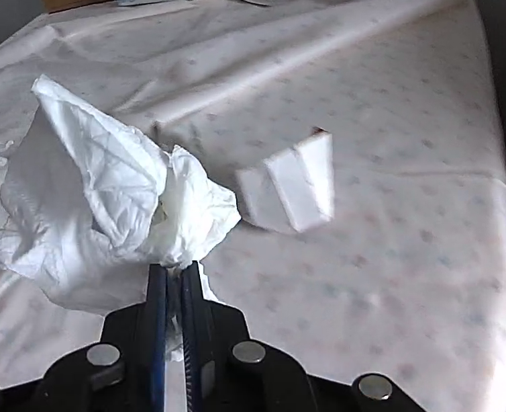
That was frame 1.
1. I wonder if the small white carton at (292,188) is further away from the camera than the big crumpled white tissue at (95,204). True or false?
True
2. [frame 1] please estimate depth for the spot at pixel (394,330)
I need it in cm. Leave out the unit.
20.6
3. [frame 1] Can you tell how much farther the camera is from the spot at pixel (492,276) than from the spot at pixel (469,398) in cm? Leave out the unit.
4.2
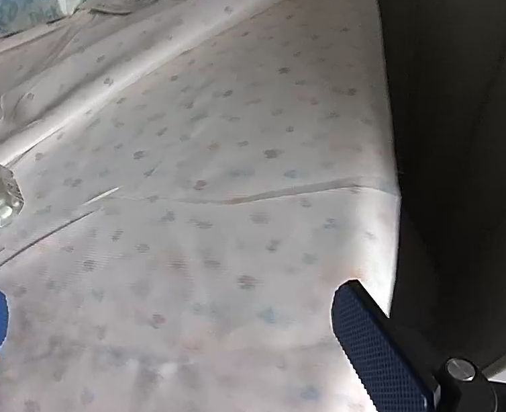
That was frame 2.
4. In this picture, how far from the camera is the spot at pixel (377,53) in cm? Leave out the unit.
31.4
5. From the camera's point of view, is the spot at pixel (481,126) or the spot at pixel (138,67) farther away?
spot at pixel (481,126)
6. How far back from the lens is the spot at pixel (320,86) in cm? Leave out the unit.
28.2
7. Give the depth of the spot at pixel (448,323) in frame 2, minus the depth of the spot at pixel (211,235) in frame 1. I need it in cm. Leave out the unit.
27.1
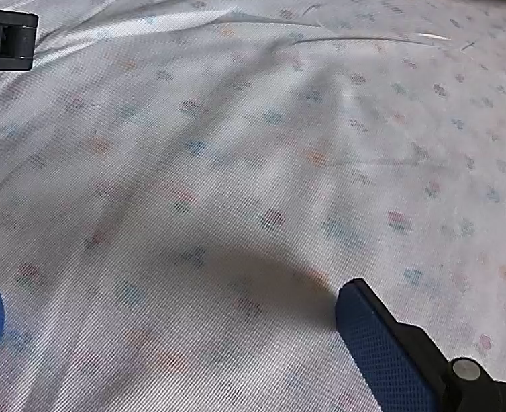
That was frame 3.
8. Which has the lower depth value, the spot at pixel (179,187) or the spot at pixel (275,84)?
spot at pixel (179,187)
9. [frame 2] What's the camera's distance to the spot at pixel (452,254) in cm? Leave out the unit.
43.2
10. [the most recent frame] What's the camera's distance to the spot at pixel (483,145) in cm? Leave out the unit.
16.7
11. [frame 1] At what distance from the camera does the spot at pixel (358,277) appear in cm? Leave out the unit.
23.0
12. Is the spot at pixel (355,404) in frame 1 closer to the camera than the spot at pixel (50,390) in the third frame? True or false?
True
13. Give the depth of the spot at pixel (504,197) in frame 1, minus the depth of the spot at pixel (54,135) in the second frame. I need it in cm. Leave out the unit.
-3.9
